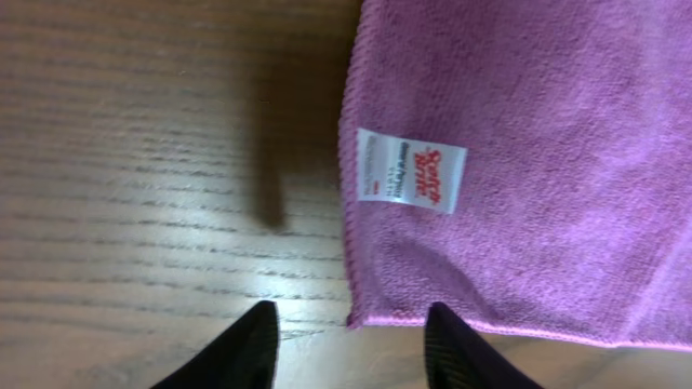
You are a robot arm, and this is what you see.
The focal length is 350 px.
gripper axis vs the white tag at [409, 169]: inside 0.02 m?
no
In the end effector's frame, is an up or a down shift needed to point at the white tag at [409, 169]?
Shift up.
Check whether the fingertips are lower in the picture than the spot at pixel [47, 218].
Yes.
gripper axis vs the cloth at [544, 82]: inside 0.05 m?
no
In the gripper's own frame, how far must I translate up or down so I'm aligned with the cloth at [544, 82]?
The gripper should go 2.2 in up.
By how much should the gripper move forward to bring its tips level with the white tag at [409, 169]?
About 1.2 in, forward only.
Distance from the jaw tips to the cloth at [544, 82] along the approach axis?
1.5 in from the fingertips.
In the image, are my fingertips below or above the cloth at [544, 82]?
The fingertips appear below the cloth at [544, 82] in the image.
